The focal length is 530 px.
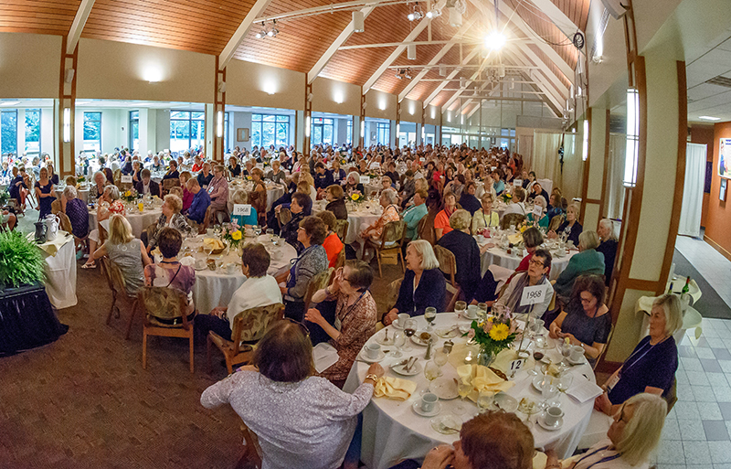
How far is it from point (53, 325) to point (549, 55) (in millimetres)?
12202

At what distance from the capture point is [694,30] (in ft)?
12.0

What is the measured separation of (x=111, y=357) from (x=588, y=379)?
4062 millimetres

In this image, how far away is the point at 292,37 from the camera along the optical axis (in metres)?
15.8

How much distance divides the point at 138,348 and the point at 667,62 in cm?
533

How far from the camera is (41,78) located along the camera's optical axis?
11320mm

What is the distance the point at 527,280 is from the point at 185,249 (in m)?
3.47

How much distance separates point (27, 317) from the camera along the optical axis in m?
4.96

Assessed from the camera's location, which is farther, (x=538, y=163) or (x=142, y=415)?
(x=538, y=163)

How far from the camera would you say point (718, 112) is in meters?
9.08

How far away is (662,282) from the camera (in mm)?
4641

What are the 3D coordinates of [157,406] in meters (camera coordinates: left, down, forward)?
(1.60, 1.32, 4.09)

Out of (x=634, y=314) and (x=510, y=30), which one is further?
(x=510, y=30)

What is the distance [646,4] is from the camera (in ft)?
13.3

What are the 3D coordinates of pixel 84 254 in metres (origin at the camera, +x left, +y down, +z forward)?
(4.30, 0.31, 8.12)

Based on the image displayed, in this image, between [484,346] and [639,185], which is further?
[639,185]

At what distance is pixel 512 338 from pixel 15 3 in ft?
37.2

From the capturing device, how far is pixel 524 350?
11.0 ft

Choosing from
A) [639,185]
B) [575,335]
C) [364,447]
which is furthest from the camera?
[639,185]

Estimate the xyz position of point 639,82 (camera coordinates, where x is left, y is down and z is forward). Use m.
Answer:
(-2.22, -1.23, 4.31)

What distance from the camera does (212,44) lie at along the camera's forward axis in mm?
14258

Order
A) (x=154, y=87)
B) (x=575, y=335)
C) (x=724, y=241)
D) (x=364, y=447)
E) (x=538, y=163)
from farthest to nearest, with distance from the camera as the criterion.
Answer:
1. (x=538, y=163)
2. (x=154, y=87)
3. (x=724, y=241)
4. (x=575, y=335)
5. (x=364, y=447)

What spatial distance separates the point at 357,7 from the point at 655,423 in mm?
14871
